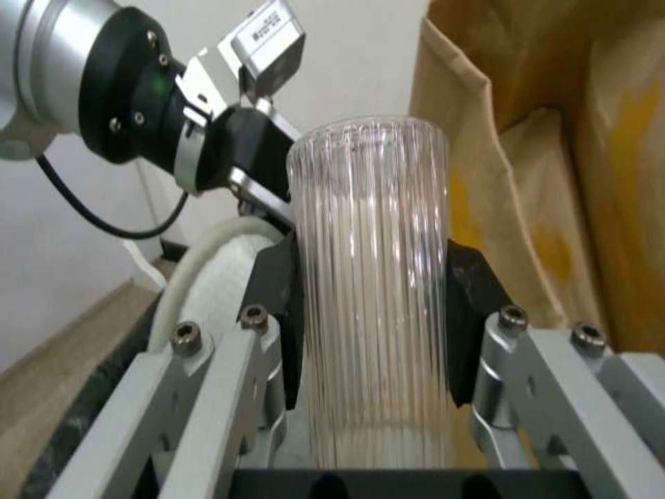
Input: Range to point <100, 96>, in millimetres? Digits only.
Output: 187
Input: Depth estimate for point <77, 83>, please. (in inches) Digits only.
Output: 7.3
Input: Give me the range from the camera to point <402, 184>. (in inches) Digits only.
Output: 4.0
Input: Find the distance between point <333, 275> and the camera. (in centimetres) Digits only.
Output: 10.3
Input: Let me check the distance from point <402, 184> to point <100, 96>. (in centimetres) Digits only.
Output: 18.0
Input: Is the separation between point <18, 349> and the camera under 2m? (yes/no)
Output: Yes
